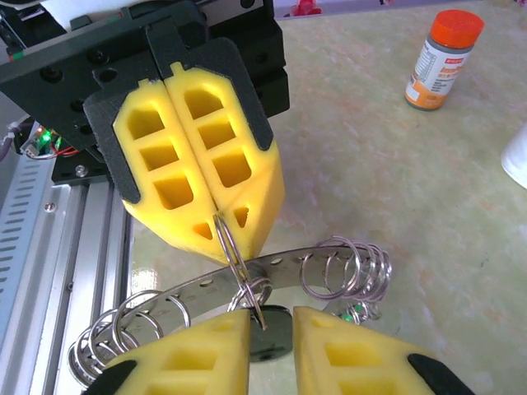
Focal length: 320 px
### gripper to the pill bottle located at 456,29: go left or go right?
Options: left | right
right

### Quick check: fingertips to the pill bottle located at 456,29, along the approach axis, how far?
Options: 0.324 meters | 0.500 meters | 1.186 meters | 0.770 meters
0.324 meters

